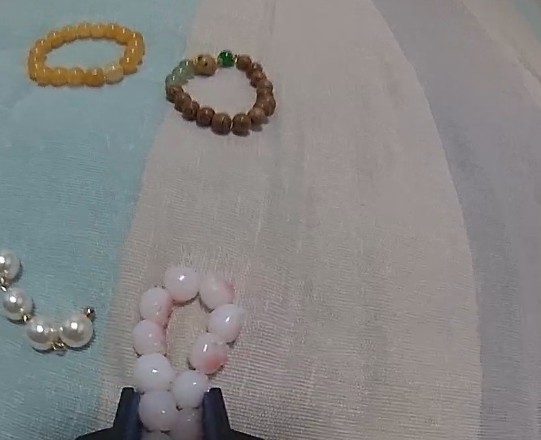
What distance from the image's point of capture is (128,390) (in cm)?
10.5

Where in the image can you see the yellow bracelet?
[86, 54]

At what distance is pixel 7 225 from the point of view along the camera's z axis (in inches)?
5.44

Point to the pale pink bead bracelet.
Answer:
(180, 372)

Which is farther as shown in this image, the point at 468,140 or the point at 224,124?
the point at 468,140

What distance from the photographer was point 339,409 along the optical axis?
12.5 cm

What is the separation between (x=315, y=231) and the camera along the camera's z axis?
0.163 meters

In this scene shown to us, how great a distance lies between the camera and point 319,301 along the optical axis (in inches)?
5.75

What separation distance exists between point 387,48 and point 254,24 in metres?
0.096

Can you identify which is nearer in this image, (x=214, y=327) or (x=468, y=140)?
(x=214, y=327)

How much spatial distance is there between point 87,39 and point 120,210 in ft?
0.455

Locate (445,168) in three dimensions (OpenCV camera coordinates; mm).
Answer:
(92, -30, 206)

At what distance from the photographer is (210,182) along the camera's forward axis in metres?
0.166

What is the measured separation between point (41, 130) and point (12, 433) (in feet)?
0.435

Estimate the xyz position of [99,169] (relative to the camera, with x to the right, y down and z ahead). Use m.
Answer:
(-0.068, -0.022, 0.160)

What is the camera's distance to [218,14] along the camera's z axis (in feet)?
0.861

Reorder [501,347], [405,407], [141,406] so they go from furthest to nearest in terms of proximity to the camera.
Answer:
[501,347] > [405,407] > [141,406]

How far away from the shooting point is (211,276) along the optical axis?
14.2cm

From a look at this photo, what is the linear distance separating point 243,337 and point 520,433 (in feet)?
0.408

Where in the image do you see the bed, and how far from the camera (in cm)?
(469,195), 20.0 cm
